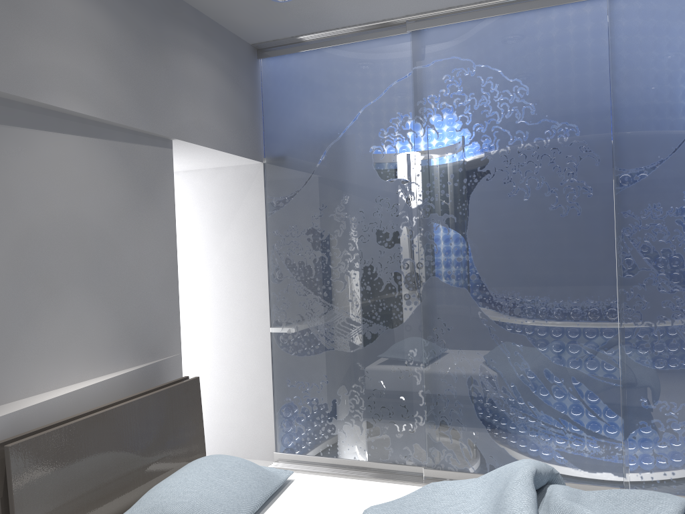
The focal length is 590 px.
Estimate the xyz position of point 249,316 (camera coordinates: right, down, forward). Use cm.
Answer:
(-63, 41, 402)

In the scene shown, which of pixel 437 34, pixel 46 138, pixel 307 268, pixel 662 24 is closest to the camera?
pixel 46 138

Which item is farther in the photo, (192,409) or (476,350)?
(476,350)

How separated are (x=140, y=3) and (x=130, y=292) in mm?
1365

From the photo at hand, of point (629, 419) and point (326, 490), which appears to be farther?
point (629, 419)

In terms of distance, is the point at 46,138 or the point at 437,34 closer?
the point at 46,138

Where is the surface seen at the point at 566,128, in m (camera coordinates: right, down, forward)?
(1.21, -0.70, 3.22)

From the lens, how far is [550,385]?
3282 mm

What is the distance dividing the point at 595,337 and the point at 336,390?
1567 mm

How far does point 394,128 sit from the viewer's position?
359 cm

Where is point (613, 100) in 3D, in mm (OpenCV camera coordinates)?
(1421, -822, 3107)

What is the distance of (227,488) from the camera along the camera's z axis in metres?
2.17

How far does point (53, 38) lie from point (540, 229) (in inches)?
99.1

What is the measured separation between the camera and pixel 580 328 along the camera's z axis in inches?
127

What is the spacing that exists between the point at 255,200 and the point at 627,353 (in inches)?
95.3

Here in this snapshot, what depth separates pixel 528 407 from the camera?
131 inches

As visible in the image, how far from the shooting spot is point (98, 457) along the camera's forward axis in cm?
221

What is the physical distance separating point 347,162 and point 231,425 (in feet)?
6.44

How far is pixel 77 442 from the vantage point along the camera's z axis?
2.13 m

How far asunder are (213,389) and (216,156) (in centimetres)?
162

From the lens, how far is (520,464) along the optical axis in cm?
217

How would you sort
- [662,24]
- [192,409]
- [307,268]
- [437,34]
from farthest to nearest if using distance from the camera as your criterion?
[307,268] → [437,34] → [662,24] → [192,409]

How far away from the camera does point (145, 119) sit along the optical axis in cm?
280
